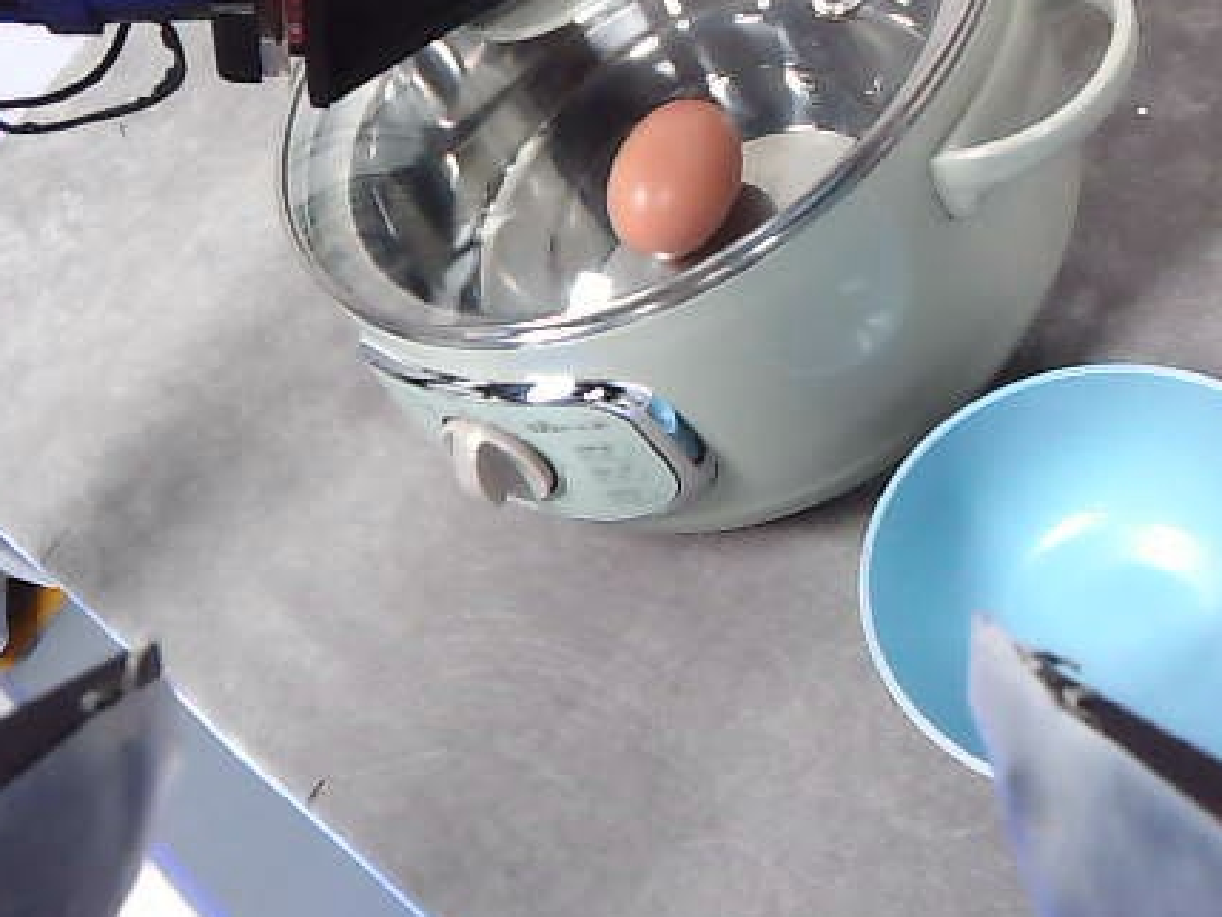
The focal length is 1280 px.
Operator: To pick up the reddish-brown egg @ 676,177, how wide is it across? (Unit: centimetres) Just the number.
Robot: 4.4
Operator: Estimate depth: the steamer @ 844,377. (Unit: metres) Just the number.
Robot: 0.359
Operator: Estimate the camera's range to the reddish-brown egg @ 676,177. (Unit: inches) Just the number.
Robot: 16.6
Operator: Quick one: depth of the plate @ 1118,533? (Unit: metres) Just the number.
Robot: 0.367
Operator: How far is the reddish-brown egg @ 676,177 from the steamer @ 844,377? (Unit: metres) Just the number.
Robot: 0.101
